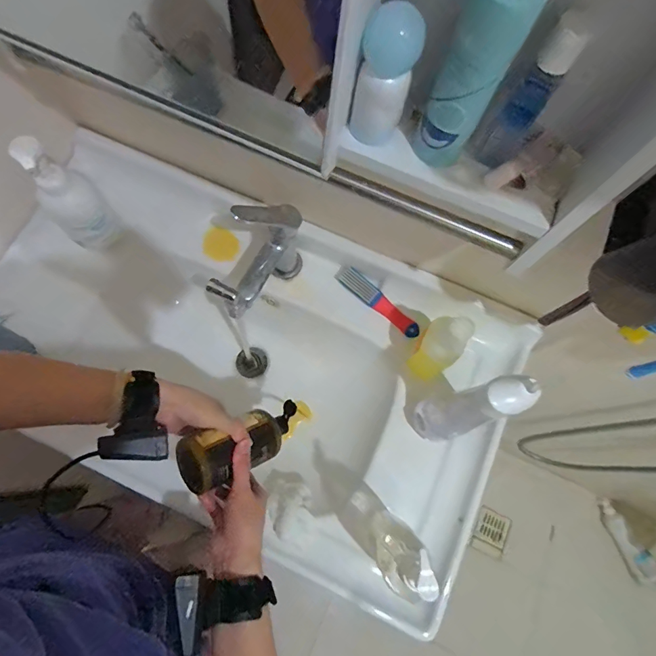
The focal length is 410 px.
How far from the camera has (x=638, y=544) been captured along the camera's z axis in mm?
1289

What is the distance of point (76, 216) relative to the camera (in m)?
0.563

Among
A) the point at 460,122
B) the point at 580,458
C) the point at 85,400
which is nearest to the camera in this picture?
the point at 460,122

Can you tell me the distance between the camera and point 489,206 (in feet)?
1.206

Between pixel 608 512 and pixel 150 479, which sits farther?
pixel 608 512

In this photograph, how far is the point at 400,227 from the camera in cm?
87.4

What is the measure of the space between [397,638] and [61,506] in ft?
4.078

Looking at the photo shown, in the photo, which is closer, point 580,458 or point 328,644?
point 580,458

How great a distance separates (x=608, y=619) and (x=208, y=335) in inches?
67.46

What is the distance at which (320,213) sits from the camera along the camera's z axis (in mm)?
853

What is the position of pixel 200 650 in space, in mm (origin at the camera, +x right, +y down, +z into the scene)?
(-118, 297, 361)

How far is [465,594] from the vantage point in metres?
1.393

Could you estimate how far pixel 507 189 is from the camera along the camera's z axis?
0.361 metres

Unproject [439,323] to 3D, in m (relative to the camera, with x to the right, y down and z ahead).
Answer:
(0.143, -0.005, 0.536)

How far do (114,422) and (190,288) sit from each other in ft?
1.182

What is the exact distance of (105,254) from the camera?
638 millimetres

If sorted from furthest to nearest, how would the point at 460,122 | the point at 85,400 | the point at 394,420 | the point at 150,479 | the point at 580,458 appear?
1. the point at 580,458
2. the point at 394,420
3. the point at 150,479
4. the point at 85,400
5. the point at 460,122

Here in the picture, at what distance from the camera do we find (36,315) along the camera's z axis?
607 mm

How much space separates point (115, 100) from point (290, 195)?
330mm

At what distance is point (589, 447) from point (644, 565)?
2.301 feet

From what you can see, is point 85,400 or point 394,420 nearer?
point 85,400

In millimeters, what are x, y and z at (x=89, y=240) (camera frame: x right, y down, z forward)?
(-360, -132, 594)

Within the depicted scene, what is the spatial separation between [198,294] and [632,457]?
924 mm
